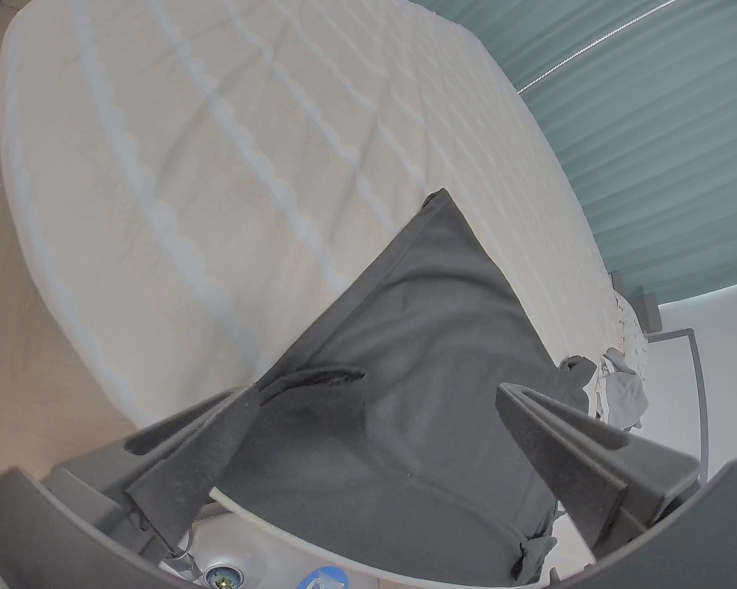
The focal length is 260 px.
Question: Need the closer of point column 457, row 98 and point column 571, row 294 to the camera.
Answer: point column 457, row 98

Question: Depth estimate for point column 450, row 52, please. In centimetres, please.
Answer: approx. 46.0 centimeters

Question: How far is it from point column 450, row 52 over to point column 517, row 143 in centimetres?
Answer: approx. 29.0 centimeters

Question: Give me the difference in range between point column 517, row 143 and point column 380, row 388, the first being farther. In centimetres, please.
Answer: approx. 35.0 centimeters

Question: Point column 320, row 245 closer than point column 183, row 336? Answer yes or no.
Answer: no

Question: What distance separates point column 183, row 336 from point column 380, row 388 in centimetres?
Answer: approx. 13.3 centimeters

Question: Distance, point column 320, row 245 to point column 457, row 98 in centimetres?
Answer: approx. 43.9 centimeters

